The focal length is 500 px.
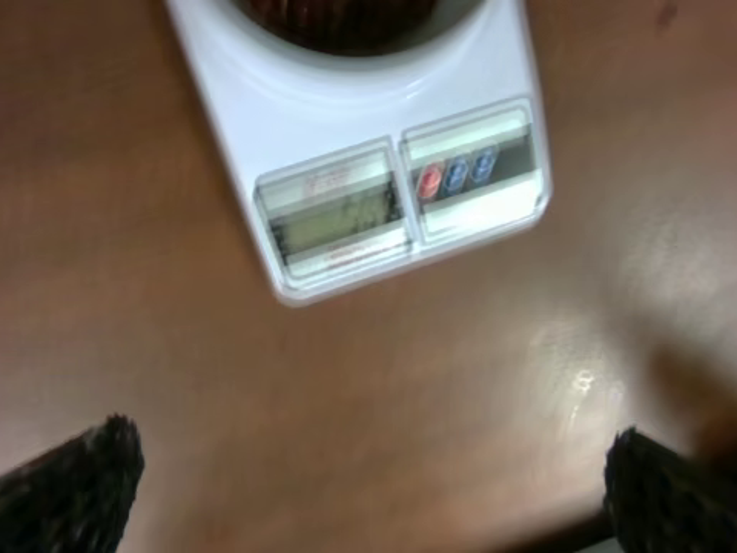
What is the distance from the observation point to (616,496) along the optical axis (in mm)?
96

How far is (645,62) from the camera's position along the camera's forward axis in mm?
272

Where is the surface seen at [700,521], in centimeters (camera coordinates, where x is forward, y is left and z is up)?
(7.1, -4.9, -3.6)

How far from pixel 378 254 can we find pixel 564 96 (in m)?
0.135

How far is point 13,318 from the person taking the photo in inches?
10.15

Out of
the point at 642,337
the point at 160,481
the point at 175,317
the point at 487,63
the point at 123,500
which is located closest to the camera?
the point at 123,500

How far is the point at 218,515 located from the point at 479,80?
284 millimetres

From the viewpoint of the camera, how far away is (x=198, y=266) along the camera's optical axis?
10.40 inches

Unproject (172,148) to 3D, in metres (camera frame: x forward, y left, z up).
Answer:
(0.250, 0.097, 0.064)

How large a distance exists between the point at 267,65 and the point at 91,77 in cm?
9.3

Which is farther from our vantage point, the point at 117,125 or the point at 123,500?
the point at 117,125

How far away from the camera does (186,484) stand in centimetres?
29.2

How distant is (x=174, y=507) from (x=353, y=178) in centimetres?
21.8

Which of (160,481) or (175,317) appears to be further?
(160,481)

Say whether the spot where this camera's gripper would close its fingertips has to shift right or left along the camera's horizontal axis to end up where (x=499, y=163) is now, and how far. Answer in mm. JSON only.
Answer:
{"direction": "right", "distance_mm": 66}

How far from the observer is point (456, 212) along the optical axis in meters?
0.258

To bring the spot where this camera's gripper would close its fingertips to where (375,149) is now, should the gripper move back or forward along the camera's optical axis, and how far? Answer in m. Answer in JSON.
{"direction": "forward", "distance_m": 0.146}

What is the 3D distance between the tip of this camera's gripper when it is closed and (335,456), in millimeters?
220

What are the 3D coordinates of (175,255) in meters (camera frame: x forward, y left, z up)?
(0.261, 0.100, 0.011)

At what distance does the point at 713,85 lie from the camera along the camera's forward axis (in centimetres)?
27.9

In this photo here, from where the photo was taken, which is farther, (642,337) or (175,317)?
(642,337)

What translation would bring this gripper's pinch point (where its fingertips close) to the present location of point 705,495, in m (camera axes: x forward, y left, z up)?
(-0.025, -0.047, 0.002)

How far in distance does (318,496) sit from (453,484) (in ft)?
0.282

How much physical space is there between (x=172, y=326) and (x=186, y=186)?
7.5 cm

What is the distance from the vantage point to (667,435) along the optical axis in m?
0.331

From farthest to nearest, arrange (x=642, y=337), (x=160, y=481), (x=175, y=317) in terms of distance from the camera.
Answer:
1. (x=642, y=337)
2. (x=160, y=481)
3. (x=175, y=317)

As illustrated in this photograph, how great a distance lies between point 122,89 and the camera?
0.241 m
